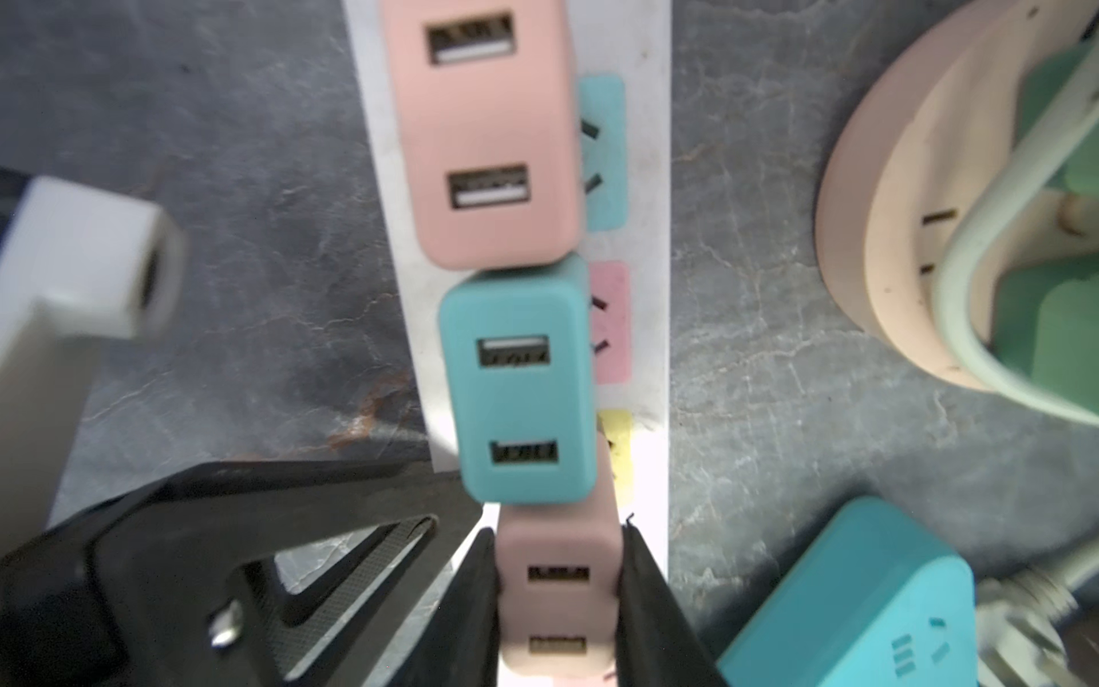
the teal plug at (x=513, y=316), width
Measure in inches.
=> 1.0 inches
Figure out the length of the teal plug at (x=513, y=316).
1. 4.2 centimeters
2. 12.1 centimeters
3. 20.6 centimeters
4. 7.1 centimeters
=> 1
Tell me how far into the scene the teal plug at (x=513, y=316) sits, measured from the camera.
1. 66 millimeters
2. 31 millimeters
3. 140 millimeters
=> 1
